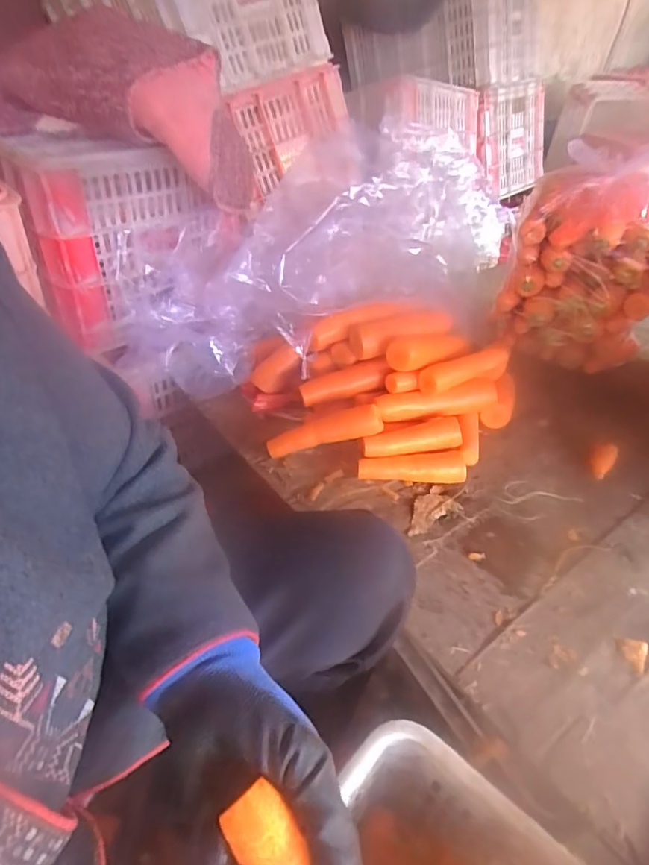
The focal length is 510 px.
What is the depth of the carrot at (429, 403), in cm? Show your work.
Endpoints: (378, 413), (496, 392)
Physical size ≈ 17.3 cm
Apparent size = √((496 − 378)² + (413 − 392)²) = 120 px
Distance from the camera = focal length × physical size / apparent size = 510 × 17.3 / 120 = 73.5 cm
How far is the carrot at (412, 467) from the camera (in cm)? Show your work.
Endpoints: (357, 473), (467, 467)
Physical size ≈ 14.9 cm
Apparent size = √((467 − 357)² + (473 − 467)²) = 110 px
Distance from the camera = focal length × physical size / apparent size = 510 × 14.9 / 110 = 69.1 cm
